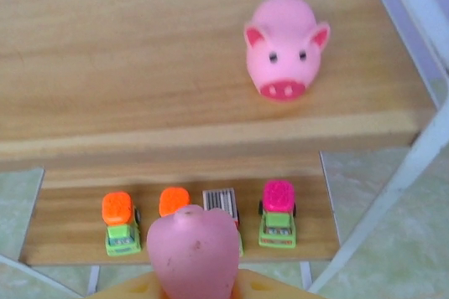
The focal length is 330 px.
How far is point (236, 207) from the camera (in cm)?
27.6
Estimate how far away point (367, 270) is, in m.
0.41
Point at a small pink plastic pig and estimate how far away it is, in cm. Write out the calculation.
Pixel: (285, 39)
Edges: (255, 84), (311, 9)
Apparent span = sqrt((311 - 255)^2 + (84 - 9)^2) = 94 px
Actual span: about 3.9 cm
Distance from the camera = focal length * actual span / apparent span = 330 * 3.9 / 94 = 13.7 cm
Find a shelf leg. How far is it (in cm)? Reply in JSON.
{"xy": [444, 126], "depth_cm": 11.7}
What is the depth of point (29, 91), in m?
0.17
